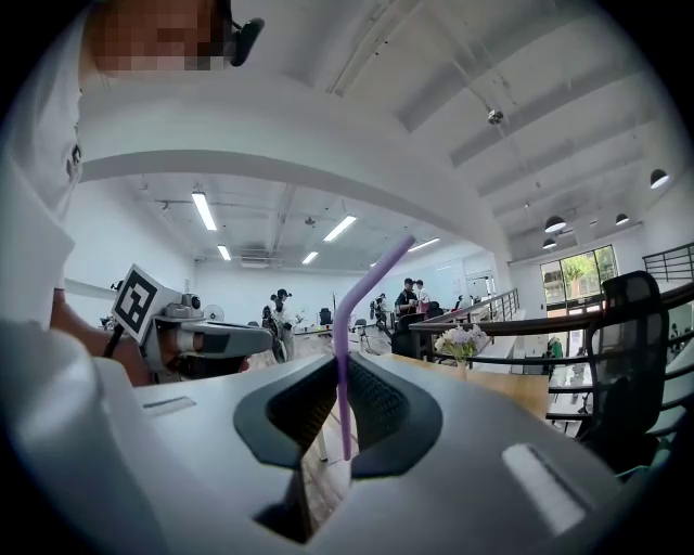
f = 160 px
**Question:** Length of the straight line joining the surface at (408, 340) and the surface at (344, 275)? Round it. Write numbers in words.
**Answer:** Five hundred ten centimetres

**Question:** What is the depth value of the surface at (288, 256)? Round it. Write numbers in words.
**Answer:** Five hundred eighty-four centimetres

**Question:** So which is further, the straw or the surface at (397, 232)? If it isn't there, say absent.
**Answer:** The surface at (397, 232)

